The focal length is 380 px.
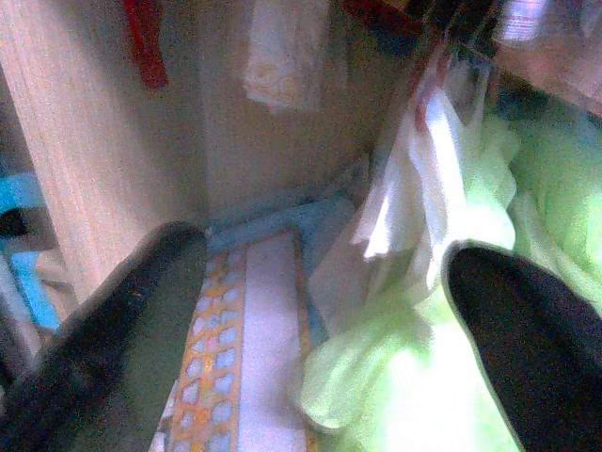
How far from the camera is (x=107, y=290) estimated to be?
0.224ft

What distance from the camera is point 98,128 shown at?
0.379 meters

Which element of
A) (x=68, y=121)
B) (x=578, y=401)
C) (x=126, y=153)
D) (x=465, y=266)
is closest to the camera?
(x=578, y=401)

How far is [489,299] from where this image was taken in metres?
0.085

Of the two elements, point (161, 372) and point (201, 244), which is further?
point (201, 244)

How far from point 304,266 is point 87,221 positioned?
0.819 ft

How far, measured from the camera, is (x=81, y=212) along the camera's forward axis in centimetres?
36.5

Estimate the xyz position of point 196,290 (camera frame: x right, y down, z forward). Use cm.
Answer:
(-2.8, 1.6, 9.9)

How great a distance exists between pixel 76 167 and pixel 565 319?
0.391 meters

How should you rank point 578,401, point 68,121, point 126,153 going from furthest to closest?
point 126,153, point 68,121, point 578,401

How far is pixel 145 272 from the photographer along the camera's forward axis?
0.073 m

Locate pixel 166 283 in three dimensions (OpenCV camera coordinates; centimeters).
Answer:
(-2.7, 1.1, 7.5)

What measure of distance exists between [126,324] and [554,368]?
72 millimetres

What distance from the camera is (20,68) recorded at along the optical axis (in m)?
0.282

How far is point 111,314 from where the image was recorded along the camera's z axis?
0.063 m

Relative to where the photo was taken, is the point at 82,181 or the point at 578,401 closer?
the point at 578,401

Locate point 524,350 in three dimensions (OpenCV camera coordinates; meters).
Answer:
(0.042, 0.023, 0.073)

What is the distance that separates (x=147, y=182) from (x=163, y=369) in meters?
0.453

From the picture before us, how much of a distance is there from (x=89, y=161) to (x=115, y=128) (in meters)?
0.054

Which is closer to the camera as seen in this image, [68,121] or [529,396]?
[529,396]

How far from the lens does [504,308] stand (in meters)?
0.079

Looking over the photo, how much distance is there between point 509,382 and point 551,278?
23 millimetres

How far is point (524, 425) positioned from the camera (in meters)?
0.073
